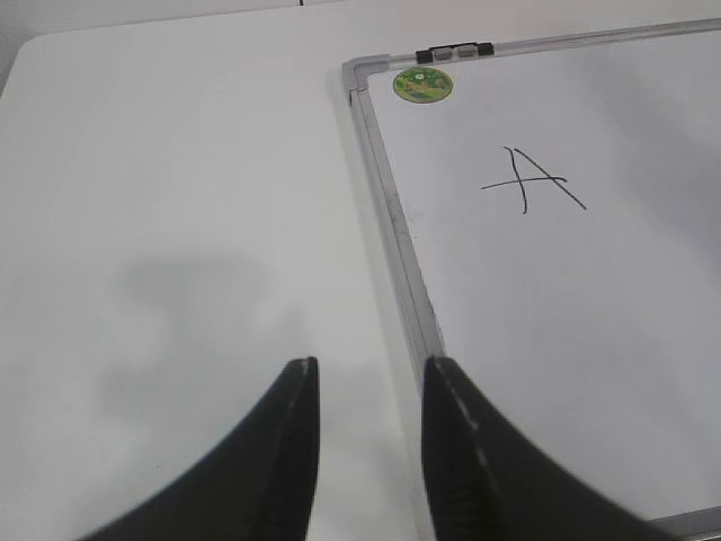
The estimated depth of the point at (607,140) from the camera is 17.8 inches.
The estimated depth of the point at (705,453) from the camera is 11.8 inches.
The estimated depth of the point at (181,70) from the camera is 20.9 inches.
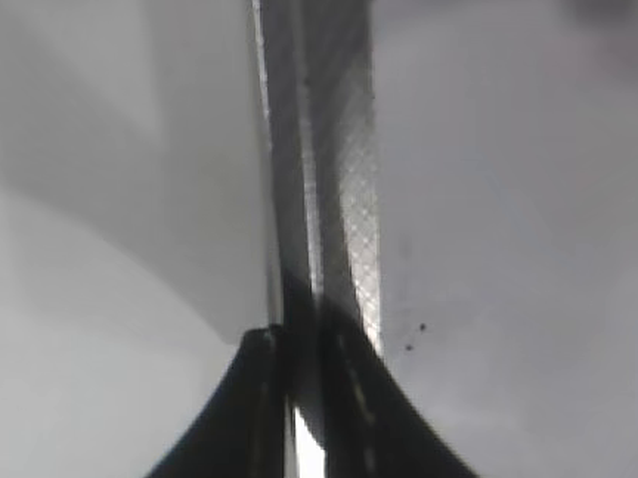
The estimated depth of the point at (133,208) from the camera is 4.3 inches.
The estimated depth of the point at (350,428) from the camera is 3.5 inches.
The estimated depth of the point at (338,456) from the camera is 3.7 inches.
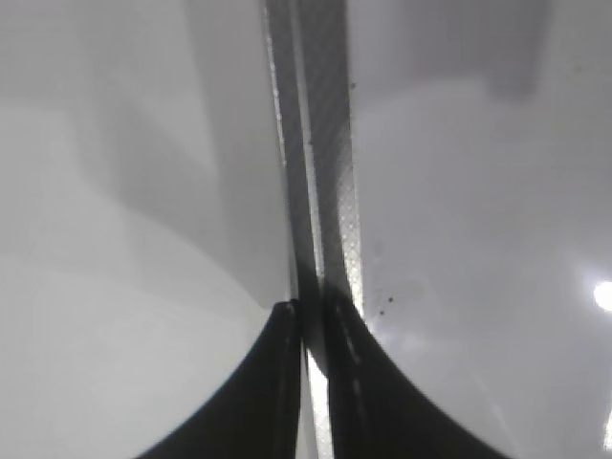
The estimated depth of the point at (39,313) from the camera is 4.5 inches.
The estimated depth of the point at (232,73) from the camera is 3.8 inches.
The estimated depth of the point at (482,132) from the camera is 4.2 inches.
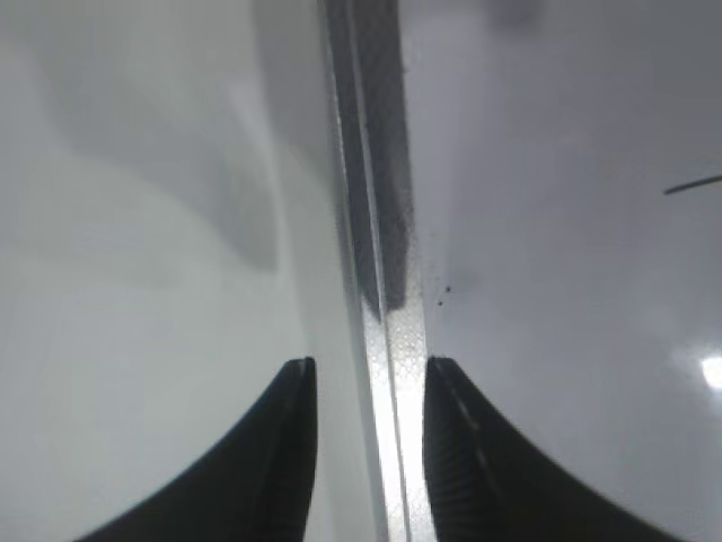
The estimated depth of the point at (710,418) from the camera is 6.5 inches.
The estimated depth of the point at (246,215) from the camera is 5.2 inches.
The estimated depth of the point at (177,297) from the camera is 5.4 inches.
